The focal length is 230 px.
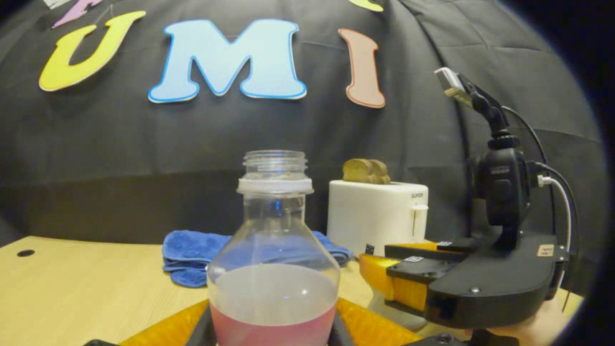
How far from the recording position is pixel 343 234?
1.674 feet

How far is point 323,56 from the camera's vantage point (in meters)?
0.571

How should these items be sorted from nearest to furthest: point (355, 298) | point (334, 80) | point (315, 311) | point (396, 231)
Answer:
point (315, 311), point (355, 298), point (396, 231), point (334, 80)

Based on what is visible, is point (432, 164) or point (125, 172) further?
point (432, 164)

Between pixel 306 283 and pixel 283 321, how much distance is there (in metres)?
0.020

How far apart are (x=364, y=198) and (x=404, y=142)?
292 millimetres

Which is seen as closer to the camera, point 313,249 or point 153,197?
point 313,249

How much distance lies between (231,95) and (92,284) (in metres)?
0.538

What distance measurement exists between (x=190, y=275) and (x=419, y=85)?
866 mm

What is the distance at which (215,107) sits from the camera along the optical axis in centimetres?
48.1

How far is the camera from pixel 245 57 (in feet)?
1.639

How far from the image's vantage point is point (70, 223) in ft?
1.186

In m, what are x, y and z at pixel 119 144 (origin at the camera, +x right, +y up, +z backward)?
(-0.438, 0.098, -0.411)

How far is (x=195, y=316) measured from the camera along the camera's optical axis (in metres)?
0.089

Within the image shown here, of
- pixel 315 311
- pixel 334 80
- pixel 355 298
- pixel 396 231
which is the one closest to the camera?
pixel 315 311

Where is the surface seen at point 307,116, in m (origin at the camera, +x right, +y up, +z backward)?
(0.005, 0.155, -0.547)

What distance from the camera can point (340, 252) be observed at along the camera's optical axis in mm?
431

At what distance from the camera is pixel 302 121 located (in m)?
0.542

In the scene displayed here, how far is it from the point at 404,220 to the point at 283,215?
388 millimetres

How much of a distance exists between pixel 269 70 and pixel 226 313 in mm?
573

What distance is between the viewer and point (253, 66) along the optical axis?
0.505 m

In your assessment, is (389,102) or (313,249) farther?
(389,102)

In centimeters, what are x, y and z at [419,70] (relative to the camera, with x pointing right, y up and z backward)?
(40.5, 41.1, -66.3)
